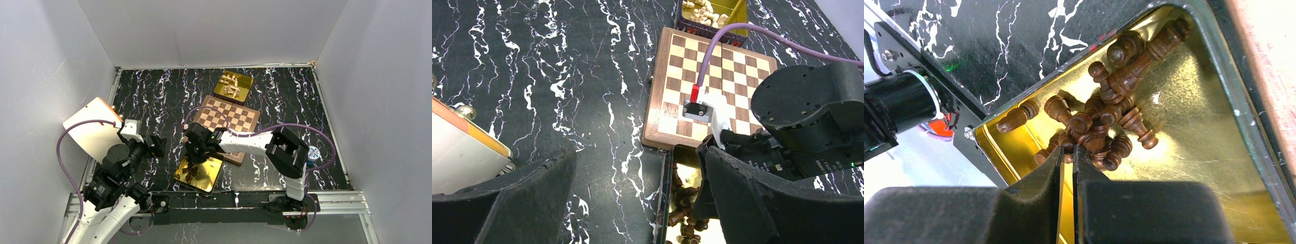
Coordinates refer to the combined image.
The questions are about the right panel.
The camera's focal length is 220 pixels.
For the surface at <911, 144> versus the gold tray located at <1195, 142>, the deeper object is the surface at <911, 144>.
The surface at <1078, 13> has a depth from the camera of 5.6 inches.
As the crow flies, the surface at <1106, 59> to the gold tray located at <1195, 142> is 3.0 inches.
Going straight from the surface at <911, 144> to the surface at <1118, 78> covers 18.8 inches.
The range from the camera to the surface at <1118, 78> is 5.0 inches.
The depth at the surface at <1106, 59> is 5.2 inches.
